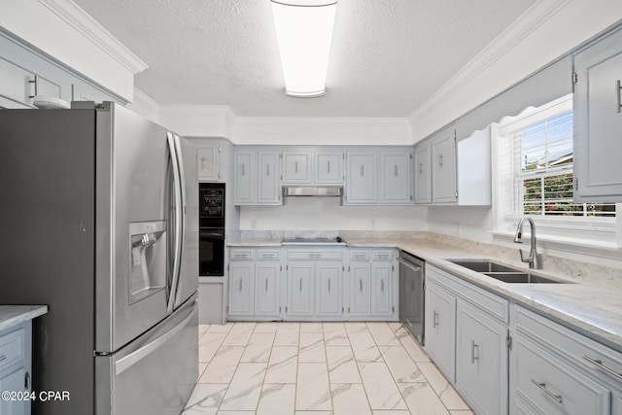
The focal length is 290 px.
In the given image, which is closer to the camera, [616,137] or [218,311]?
[616,137]

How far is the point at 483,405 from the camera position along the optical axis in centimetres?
179

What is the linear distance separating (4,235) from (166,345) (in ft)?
3.13

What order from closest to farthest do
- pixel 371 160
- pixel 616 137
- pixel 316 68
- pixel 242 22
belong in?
pixel 616 137 → pixel 242 22 → pixel 316 68 → pixel 371 160

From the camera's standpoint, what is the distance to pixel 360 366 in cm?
255

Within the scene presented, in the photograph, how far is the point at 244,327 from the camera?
3.46 meters

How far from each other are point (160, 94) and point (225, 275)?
2212mm

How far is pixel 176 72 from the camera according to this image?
2.65 m

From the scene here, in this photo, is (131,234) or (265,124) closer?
(131,234)

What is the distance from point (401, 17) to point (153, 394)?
2678 millimetres

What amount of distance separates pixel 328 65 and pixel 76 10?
1.75 meters

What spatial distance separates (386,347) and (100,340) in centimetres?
250

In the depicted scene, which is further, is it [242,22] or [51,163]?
[242,22]

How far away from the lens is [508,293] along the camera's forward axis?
1.55 m

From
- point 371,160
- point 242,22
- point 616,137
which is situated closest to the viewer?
point 616,137

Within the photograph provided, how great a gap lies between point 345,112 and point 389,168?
3.21 feet

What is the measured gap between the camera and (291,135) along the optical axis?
398 cm

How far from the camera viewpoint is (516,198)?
2.65 meters

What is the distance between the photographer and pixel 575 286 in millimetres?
1666

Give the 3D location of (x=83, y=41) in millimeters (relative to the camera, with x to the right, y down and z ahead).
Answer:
(-1564, -1140, 1970)

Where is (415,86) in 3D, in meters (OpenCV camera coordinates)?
(1.06, -1.23, 2.92)

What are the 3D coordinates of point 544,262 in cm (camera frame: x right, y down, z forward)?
(171, 40, 210)

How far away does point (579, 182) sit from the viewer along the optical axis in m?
1.41
